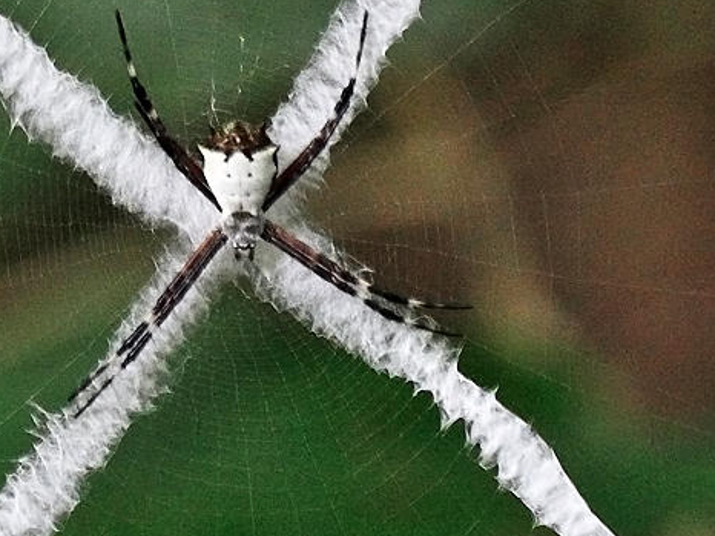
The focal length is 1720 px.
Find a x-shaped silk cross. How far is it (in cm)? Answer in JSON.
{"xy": [281, 280], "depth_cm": 11.5}
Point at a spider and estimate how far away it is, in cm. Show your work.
Position in the image: (246, 220)
Opposite edges: (69, 404), (355, 85)
Size in the image = √((355 − 69)² + (404 − 85)²) = 428 px
Physical size ≈ 2.8 cm
Depth = focal length × physical size ÷ size in the image = 1720 × 2.8 ÷ 428 = 11.3 cm
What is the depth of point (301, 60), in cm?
11.0
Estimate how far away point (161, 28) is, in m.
0.11
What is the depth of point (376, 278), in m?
0.11
